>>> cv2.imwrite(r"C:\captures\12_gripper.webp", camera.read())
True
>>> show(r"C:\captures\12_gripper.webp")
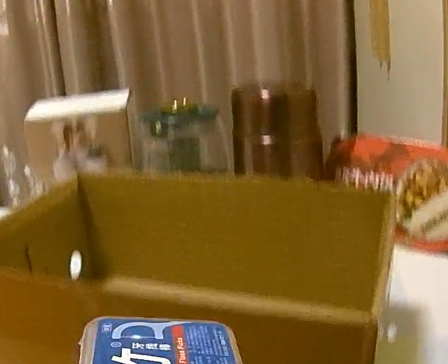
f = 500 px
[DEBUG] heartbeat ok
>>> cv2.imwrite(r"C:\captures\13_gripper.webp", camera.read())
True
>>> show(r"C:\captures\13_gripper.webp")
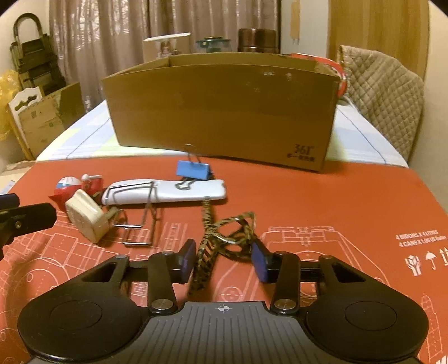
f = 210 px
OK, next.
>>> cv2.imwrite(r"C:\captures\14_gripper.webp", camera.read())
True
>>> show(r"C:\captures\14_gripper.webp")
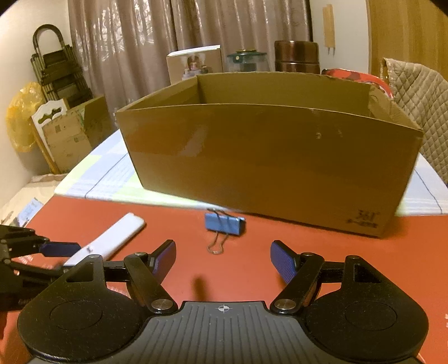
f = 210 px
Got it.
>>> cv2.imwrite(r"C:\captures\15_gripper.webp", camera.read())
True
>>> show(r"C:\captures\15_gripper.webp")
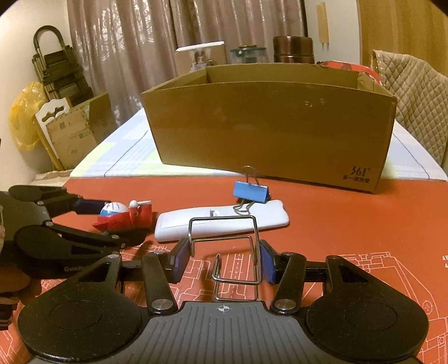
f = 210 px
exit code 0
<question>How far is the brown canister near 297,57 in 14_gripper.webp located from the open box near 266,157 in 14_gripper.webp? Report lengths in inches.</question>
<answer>Around 14.4 inches, point to point.</answer>
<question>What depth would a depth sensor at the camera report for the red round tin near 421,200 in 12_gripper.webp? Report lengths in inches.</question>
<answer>Close to 23.5 inches.</answer>
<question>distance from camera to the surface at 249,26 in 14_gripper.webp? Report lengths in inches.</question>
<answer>40.1 inches or so.</answer>
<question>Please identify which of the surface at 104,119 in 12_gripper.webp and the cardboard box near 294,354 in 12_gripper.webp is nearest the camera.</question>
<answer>I'd say the cardboard box near 294,354 in 12_gripper.webp.</answer>
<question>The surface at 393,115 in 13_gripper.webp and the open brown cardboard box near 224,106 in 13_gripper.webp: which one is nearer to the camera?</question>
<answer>The open brown cardboard box near 224,106 in 13_gripper.webp, I think.</answer>
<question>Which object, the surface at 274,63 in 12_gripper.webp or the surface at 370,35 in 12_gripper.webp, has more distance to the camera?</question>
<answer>The surface at 274,63 in 12_gripper.webp is further away.</answer>
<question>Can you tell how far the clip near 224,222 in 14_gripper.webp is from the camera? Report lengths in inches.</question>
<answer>Depth: 8.9 inches.</answer>
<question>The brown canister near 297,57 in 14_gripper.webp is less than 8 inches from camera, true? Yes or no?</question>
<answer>No.</answer>
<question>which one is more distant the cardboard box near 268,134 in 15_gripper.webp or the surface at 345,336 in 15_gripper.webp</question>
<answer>That would be the cardboard box near 268,134 in 15_gripper.webp.</answer>
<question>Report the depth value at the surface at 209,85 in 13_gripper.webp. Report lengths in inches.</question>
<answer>It's roughly 8.9 inches from the lens.</answer>
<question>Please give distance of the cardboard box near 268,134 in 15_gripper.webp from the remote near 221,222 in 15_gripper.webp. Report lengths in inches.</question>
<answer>About 4.6 inches, straight-line.</answer>
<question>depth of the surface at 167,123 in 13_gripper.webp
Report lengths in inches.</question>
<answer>Approximately 11.1 inches.</answer>
